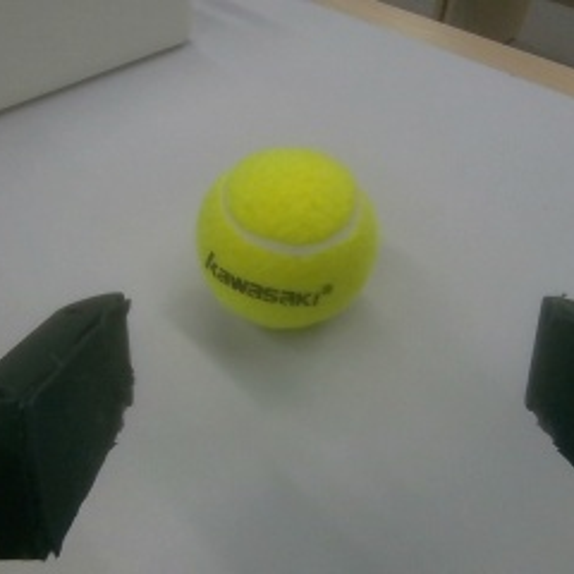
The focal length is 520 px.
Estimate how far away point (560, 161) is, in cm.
29.4
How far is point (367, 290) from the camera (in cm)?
22.5
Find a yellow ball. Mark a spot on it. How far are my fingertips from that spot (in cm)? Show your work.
Where the fingertips would meet: at (322, 317), depth ~ 11.2 cm
Yellow ball: at (288, 221), depth ~ 16.4 cm
Forward = object depth - fingertip depth = 16.4 - 11.2 = 5.2 cm
Right of the fingertips ~ -0.7 cm
Down from the fingertips ~ -2.7 cm
Straight-line distance = sqrt(forward**2 + right**2 + down**2) = sqrt(5.2**2 + (-0.7)**2 + (-2.7)**2) = 5.9 cm
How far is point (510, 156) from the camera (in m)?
0.295
